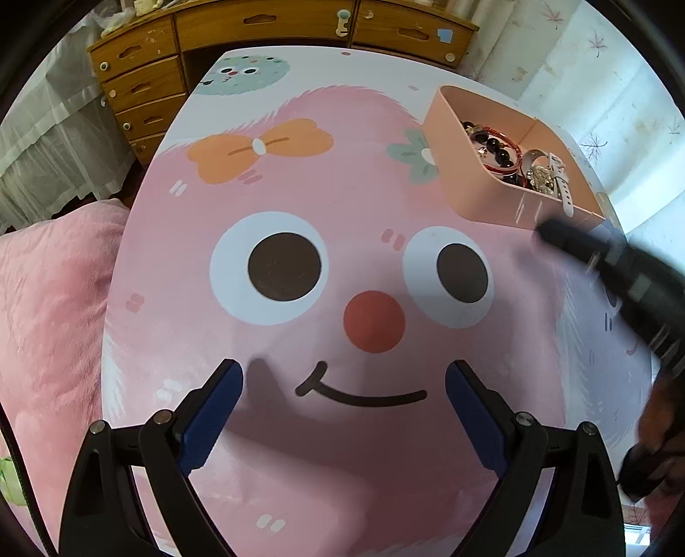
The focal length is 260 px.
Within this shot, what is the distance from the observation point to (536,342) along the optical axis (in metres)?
0.152

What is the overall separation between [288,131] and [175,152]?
0.313 ft

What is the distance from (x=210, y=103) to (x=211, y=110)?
1.5 centimetres

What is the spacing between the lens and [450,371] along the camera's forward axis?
107 mm

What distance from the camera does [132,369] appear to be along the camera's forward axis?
0.368ft

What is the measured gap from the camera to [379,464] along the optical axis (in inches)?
4.62

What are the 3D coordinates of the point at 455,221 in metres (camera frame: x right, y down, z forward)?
(0.082, -0.049, 0.172)

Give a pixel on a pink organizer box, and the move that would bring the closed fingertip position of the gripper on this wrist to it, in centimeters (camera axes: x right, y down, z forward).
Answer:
[471, 188], offset (8.6, -10.2, 2.0)

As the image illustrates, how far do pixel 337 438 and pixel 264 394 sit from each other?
4.3 centimetres

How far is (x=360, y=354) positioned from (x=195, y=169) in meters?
0.170

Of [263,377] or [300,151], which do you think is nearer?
[263,377]

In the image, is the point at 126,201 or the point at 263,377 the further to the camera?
the point at 126,201

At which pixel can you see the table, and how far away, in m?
(342, 205), 0.162 m

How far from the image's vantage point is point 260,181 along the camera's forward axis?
0.160 m

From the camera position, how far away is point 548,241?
109mm

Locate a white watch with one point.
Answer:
(561, 180)

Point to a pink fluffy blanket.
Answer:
[46,309]

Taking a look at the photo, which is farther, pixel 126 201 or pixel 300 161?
pixel 126 201

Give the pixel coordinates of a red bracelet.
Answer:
(503, 150)

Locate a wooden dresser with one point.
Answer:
[266,25]

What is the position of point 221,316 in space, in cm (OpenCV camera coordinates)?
(-6.4, 1.4, 13.1)

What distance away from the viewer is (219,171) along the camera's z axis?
0.521 feet

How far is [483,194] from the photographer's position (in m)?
0.146
